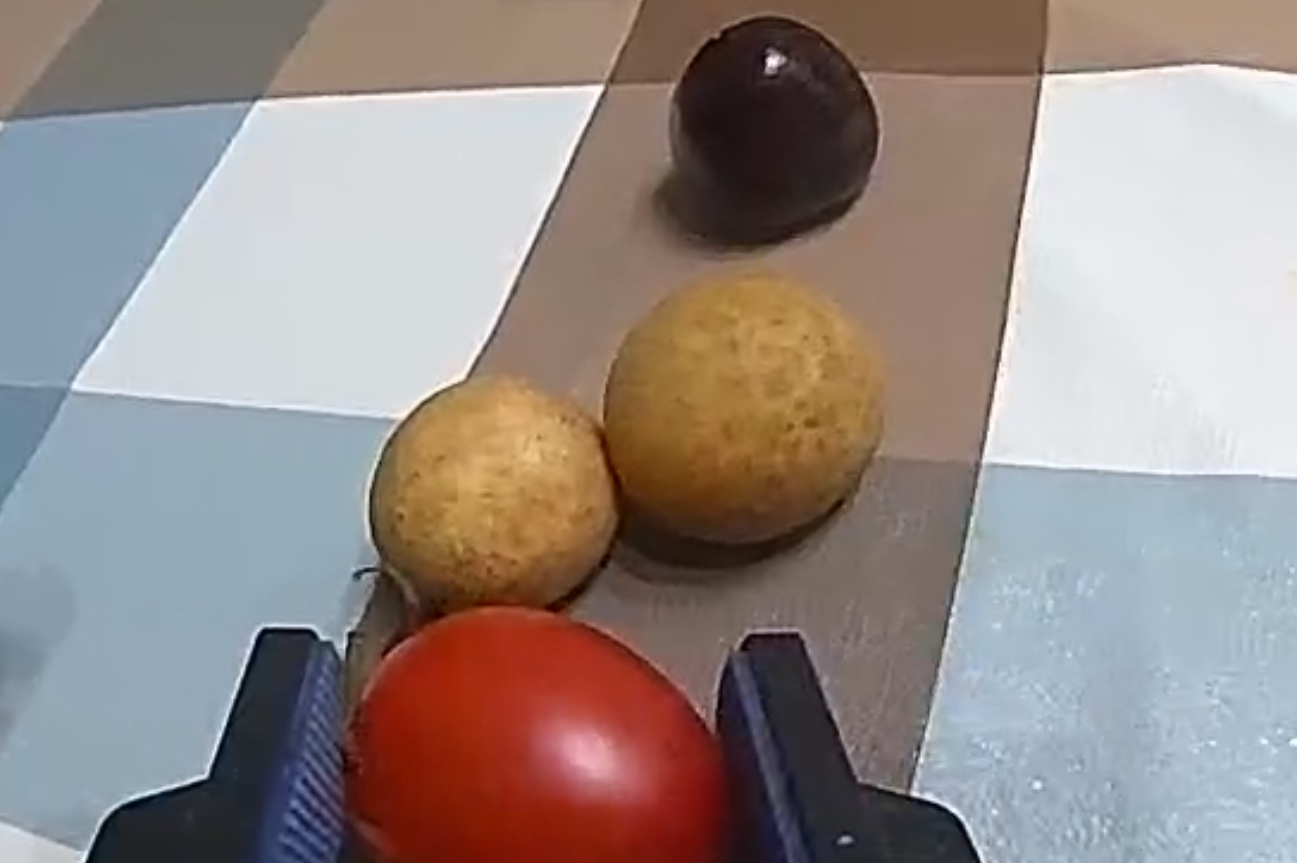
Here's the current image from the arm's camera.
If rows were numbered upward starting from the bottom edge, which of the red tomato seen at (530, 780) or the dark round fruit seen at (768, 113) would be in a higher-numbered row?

the dark round fruit

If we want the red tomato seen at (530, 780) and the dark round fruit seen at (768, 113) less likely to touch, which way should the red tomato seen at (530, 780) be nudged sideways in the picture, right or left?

left

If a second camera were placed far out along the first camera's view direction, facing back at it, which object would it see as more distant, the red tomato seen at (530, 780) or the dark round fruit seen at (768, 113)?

the red tomato

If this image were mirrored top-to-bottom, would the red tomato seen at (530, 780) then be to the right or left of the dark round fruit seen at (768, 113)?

left

